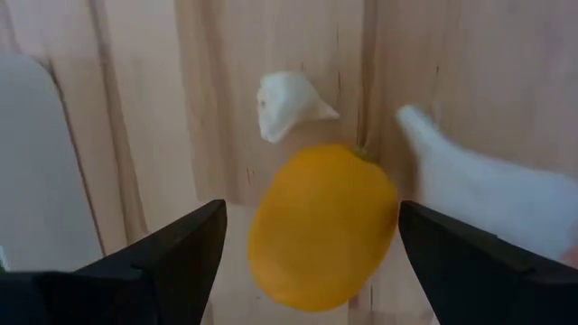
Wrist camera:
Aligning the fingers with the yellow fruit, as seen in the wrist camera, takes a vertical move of 0.3 centimeters down.
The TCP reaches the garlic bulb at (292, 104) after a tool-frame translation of 1.0 centimeters to the left, 3.7 centimeters up and 2.7 centimeters forward.
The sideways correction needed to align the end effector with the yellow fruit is 0.2 centimeters to the right.
